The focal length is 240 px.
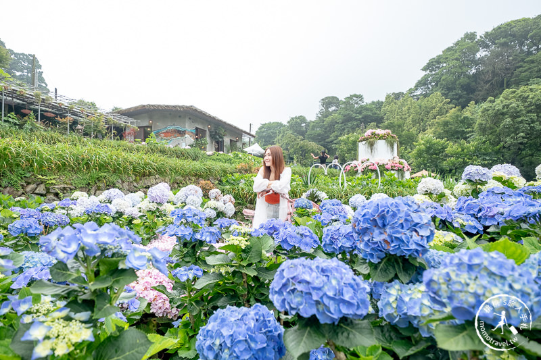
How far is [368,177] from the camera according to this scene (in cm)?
591

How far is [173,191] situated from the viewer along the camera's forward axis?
525 cm

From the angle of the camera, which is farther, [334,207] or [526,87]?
[526,87]

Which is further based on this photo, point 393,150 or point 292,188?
point 393,150

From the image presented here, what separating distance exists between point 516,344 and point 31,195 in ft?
17.1

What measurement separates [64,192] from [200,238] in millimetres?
4278

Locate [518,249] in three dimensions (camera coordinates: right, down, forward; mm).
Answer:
(670, 188, 662)

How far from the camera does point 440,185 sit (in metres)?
2.48

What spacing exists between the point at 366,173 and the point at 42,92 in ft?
49.7

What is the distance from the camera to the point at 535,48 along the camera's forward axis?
2895cm

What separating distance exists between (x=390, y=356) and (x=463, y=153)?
17774mm

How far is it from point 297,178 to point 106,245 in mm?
6362

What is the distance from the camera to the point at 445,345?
484 millimetres

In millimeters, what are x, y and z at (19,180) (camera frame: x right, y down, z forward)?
(-4009, 11, 3906)

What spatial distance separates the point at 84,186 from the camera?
4488 mm

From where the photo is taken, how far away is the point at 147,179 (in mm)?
5648

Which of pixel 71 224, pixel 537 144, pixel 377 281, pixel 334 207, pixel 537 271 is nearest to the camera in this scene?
pixel 537 271

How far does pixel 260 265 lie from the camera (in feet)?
4.02

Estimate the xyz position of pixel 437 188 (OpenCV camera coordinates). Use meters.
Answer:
(1.70, 0.09, 2.49)

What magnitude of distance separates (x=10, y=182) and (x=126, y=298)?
4.67 m

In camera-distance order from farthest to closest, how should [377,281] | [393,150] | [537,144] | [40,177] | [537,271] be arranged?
1. [537,144]
2. [393,150]
3. [40,177]
4. [377,281]
5. [537,271]

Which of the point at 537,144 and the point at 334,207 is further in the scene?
the point at 537,144

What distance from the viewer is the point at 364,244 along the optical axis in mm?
807
